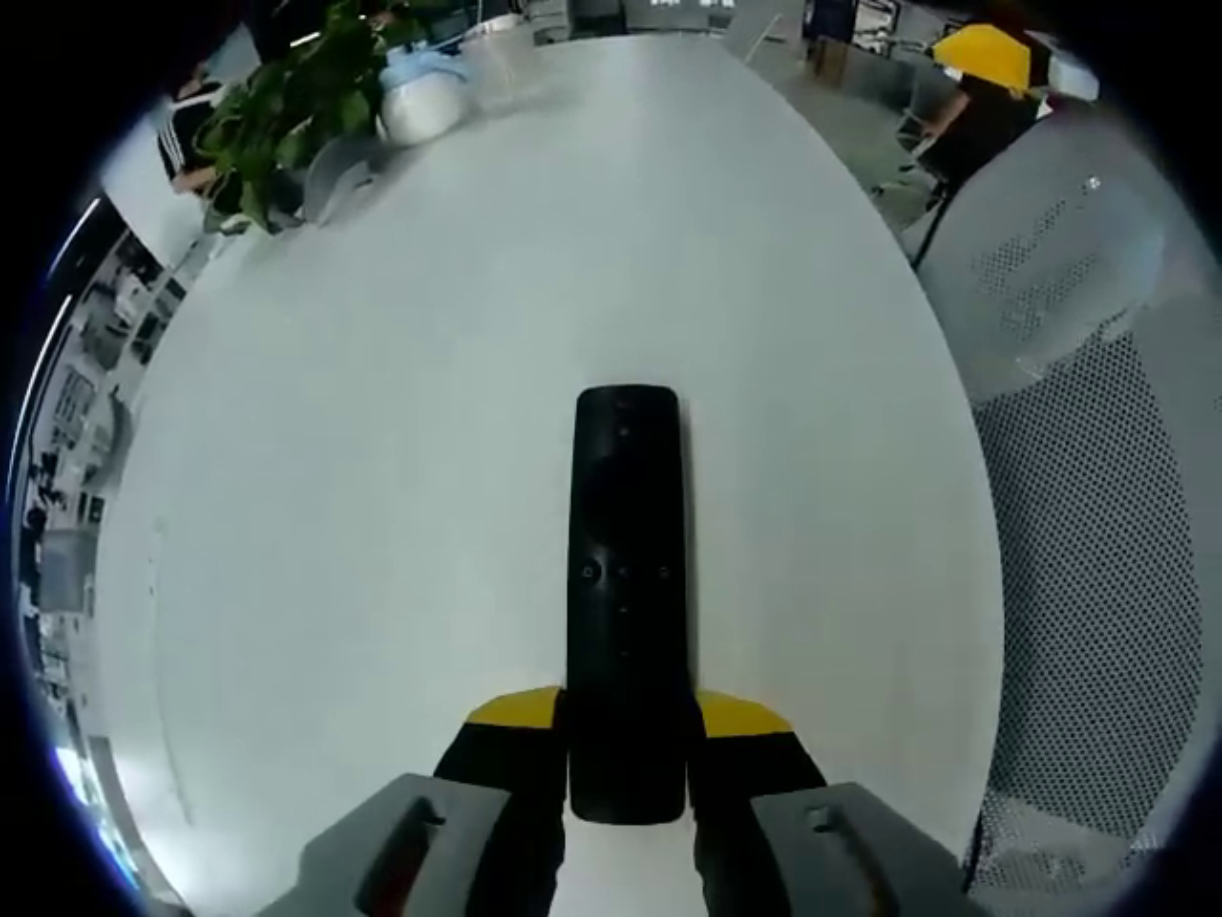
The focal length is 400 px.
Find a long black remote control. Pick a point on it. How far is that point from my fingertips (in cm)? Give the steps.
Where the fingertips would meet: at (624, 645), depth ≈ 12.4 cm
Long black remote control: at (631, 679), depth ≈ 10.7 cm
Ahead = object depth − fingertip depth = 10.7 − 12.4 = -1.7 cm
Right of the fingertips ≈ 0.2 cm
Down from the fingertips ≈ 0.4 cm
Distance = √(ahead² + right² + down²) = √((-1.7)² + 0.2² + 0.4²) = 1.8 cm
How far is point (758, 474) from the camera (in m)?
0.147
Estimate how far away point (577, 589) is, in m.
0.118
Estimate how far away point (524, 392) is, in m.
0.165
